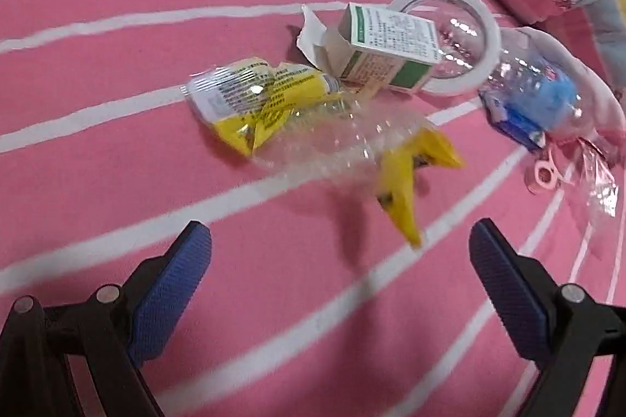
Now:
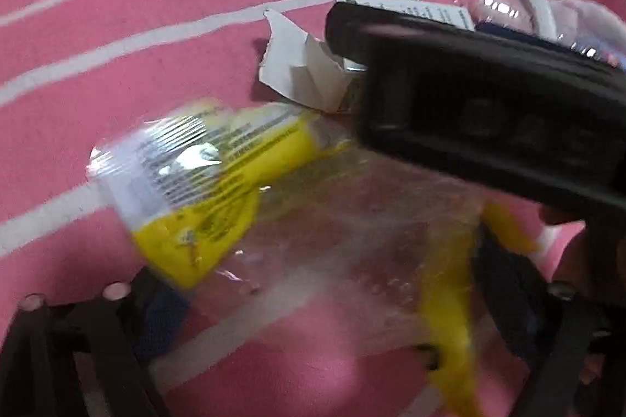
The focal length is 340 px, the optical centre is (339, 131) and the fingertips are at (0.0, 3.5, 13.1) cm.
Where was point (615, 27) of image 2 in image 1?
[560, 51]
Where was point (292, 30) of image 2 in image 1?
[317, 23]
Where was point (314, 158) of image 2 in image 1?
[325, 96]
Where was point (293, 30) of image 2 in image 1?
[317, 23]
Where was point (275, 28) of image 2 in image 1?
[309, 18]
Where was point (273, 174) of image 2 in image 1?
[299, 100]
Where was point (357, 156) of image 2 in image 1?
[353, 102]
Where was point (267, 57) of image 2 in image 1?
[301, 36]
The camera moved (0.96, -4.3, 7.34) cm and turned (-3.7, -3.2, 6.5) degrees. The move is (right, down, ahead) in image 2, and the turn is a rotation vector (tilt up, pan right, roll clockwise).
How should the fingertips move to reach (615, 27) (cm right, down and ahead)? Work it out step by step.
Same point in image 1: (560, 51)
Lens distortion: too large to triangulate
Depth by eye ≈ 18.7 cm
Right of the camera ≈ 21.2 cm
Down from the camera ≈ -8.0 cm
Offset = (right, down, depth) − fingertips = (21.2, -8.0, 18.7) − (0.0, 3.5, 13.1) = (21.2, -11.5, 5.6) cm
Between the fingers? no
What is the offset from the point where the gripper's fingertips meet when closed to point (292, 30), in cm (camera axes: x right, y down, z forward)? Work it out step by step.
Same point in image 1: (317, 23)
Lens distortion: small
Corrected for the turn = (317, 23) rotated by (3.7, 3.2, -6.5) degrees = (322, 1)
Shift in x = 322 − 292 = 30 px
Pixels from centre = 322 − 339 = -17 px
Depth = (focal length × move right − pixels from centre × move ahead) / shift = (340 × 0.96 − (-17) × 7.34) / 30 = (326.4 − (-124.78)) / 30 = 451.18 / 30 = 15.0 cm
Right of the camera ≈ -2.2 cm
Down from the camera ≈ -4.6 cm
Offset = (right, down, depth) − fingertips = (-2.2, -4.6, 15.0) − (0.0, 3.5, 13.1) = (-2.2, -8.1, 1.9) cm
Between the fingers? no
